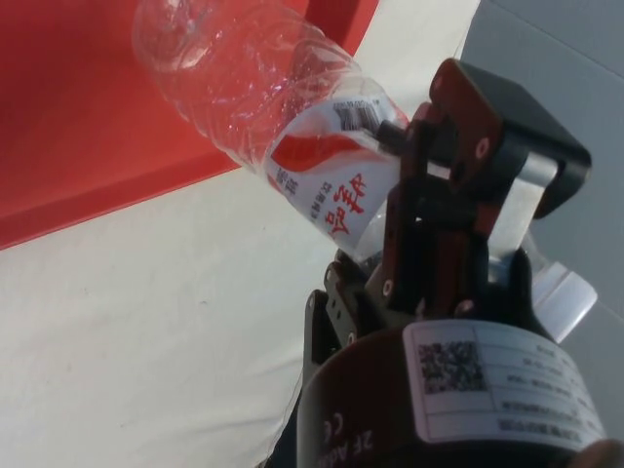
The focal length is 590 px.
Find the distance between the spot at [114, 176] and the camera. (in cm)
35.4 centimeters.
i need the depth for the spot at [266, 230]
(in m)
0.542 meters.
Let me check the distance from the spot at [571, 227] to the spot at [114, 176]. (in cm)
97.5 centimeters.
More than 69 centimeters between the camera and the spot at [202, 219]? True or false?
False.
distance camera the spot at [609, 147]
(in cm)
101.3 centimeters.
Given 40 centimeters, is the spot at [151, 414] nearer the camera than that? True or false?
False.
